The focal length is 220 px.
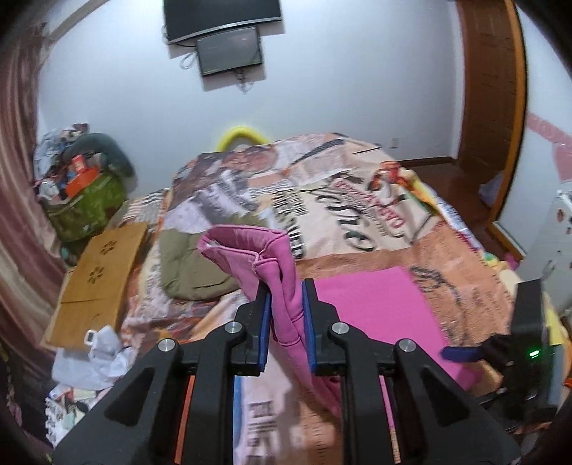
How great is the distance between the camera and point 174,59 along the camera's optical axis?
0.960 m

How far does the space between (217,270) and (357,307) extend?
0.285 meters

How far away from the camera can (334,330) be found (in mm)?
74

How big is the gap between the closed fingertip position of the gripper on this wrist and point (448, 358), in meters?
0.226

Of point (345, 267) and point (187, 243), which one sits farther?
point (187, 243)

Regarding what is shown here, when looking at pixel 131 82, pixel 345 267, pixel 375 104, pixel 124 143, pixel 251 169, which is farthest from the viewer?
pixel 375 104

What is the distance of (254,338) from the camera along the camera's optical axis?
74 millimetres

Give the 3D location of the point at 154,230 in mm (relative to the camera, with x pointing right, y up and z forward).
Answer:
(-530, 3, 766)

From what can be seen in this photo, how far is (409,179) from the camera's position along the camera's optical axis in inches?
20.71

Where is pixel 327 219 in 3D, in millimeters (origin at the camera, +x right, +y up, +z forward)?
(81, 24, 439)

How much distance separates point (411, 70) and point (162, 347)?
2.119 metres

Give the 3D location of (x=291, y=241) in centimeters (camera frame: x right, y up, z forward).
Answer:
(0.8, -2.1, 42.2)

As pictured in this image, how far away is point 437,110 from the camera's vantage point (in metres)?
1.508

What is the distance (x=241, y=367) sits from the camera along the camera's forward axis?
63 millimetres

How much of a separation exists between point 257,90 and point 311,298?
4.928 ft

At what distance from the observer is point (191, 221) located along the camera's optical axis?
0.589 meters

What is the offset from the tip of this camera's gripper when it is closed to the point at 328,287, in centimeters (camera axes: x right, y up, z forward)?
(5.9, -4.7, 17.8)

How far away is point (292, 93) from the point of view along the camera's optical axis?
4.242 ft

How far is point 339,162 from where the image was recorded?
65.7cm

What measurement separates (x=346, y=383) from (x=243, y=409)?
209mm

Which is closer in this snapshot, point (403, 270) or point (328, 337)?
point (328, 337)

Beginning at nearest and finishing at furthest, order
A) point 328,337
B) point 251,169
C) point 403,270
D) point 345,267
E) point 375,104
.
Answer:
point 328,337, point 403,270, point 345,267, point 251,169, point 375,104

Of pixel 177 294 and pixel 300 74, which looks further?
pixel 300 74

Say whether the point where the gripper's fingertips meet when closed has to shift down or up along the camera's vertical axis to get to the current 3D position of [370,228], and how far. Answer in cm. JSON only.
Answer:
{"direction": "up", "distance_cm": 3.9}

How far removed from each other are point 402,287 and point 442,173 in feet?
6.705

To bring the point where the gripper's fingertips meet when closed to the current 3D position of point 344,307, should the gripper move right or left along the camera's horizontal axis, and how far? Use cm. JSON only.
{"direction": "right", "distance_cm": 7.5}

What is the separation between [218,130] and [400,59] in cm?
154.9
